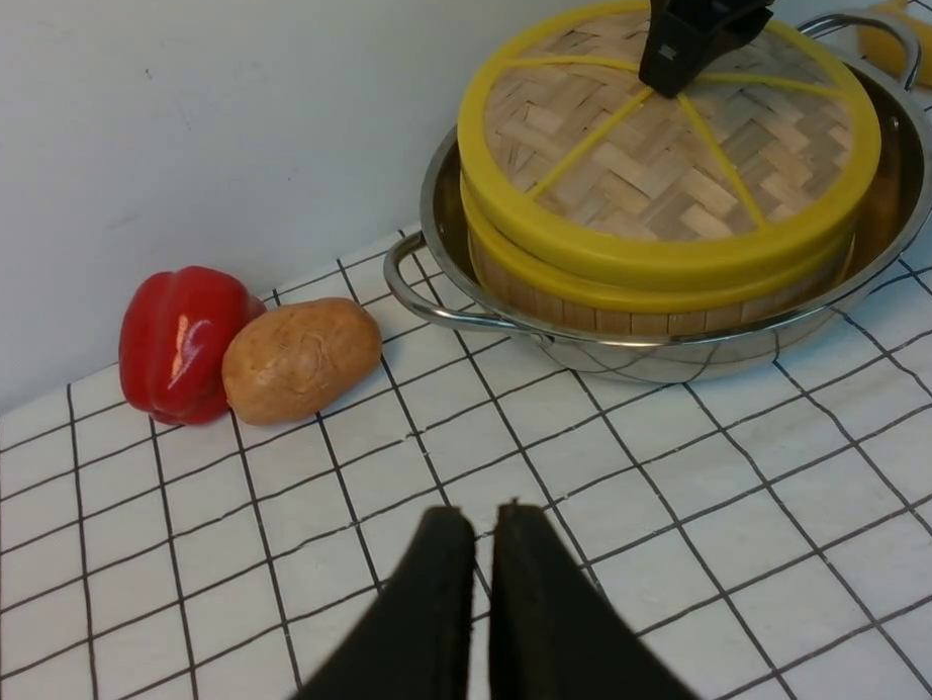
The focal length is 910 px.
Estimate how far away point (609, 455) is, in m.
0.465
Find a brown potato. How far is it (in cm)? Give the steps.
Pixel: (302, 352)
Edges: (227, 394), (374, 321)
Span in pixels = sqrt((374 - 227)^2 + (394 - 321)^2) = 164 px
Actual span: about 8.9 cm
Depth = focal length * actual span / span in pixels = 910 * 8.9 / 164 = 49.4 cm
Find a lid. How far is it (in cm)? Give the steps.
Pixel: (657, 192)
Edges: (461, 113), (869, 183)
Span in pixels = sqrt((869 - 461)^2 + (183 - 113)^2) = 414 px
Actual span: about 20.9 cm
Depth = focal length * actual span / span in pixels = 910 * 20.9 / 414 = 45.9 cm
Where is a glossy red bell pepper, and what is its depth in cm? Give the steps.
Pixel: (190, 309)
Edges: (154, 418), (211, 269)
Span in pixels = sqrt((211 - 154)^2 + (418 - 269)^2) = 160 px
Actual span: about 9.0 cm
Depth = focal length * actual span / span in pixels = 910 * 9.0 / 160 = 51.2 cm
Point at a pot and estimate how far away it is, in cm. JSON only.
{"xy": [657, 359], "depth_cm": 44.7}
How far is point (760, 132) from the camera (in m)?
0.467
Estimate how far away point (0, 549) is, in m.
0.503
